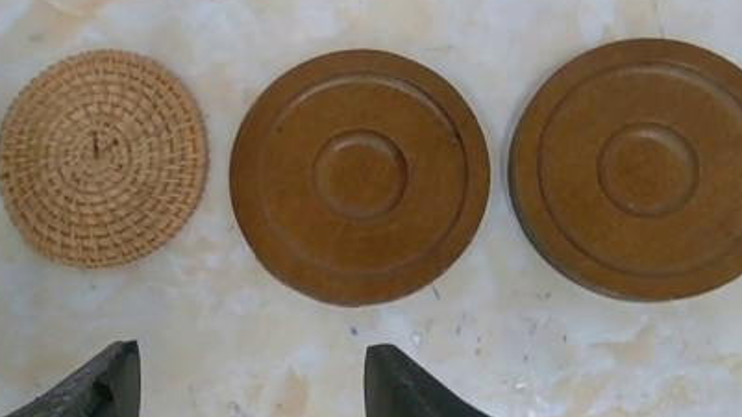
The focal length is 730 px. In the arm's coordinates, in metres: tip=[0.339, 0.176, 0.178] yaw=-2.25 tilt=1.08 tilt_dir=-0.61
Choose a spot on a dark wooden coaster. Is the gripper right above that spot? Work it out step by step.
Dark wooden coaster: at (654, 167)
Spot straight below the gripper: (303, 385)
Gap right in the picture ≈ 0.145 m
Gap up in the picture ≈ 0.089 m
Picture right, in the arm's axes = (cos(yaw), sin(yaw)) = (cos(-2.25), sin(-2.25)) = (-0.628, -0.778)
Picture up, in the arm's axes = (-sin(yaw), cos(yaw)) = (0.778, -0.628)
Move = gap right · picture right + gap up · picture up = 0.145 · (-0.628, -0.778) + 0.089 · (0.778, -0.628) = (-0.022, -0.169) m
New position = tip + move = (0.339, 0.176) + (-0.022, -0.169) = (0.317, 0.007) m
Distance to move = √((-0.022)² + (-0.169)²) = 0.170 m
Lined up (within 0.02 m)? 0.170 ≥ 0.02, so no
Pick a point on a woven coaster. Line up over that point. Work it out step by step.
Woven coaster: at (104, 143)
Spot straight below the gripper: (303, 385)
Gap right in the picture ≈ -0.088 m
Gap up in the picture ≈ 0.105 m
Picture right, in the arm's axes = (cos(yaw), sin(yaw)) = (cos(-2.25), sin(-2.25)) = (-0.628, -0.778)
Picture up, in the arm's axes = (-sin(yaw), cos(yaw)) = (0.778, -0.628)
Move = gap right · picture right + gap up · picture up = -0.088 · (-0.628, -0.778) + 0.105 · (0.778, -0.628) = (0.137, 0.003) m
New position = tip + move = (0.339, 0.176) + (0.137, 0.003) = (0.476, 0.179) m
Distance to move = √(0.137² + 0.003²) = 0.137 m
Lined up already (within 0.02 m)? 0.137 ≥ 0.02, so no
